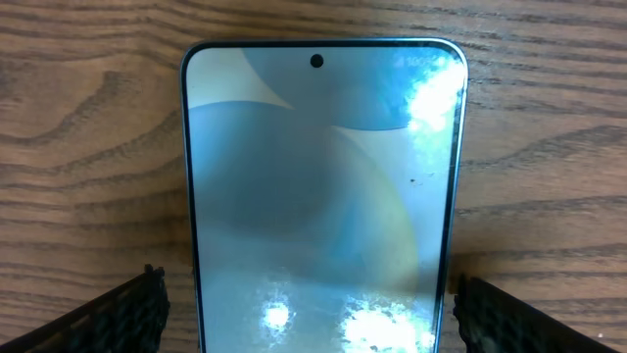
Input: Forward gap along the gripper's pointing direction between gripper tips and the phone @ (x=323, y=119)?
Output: 14 mm
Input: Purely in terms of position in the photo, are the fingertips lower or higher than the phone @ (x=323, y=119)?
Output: lower
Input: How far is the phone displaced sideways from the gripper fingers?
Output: 3 mm to the right
